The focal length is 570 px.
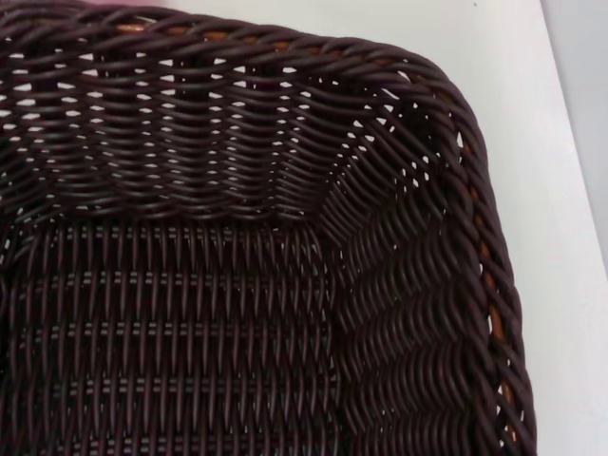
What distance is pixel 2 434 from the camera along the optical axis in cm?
24.1
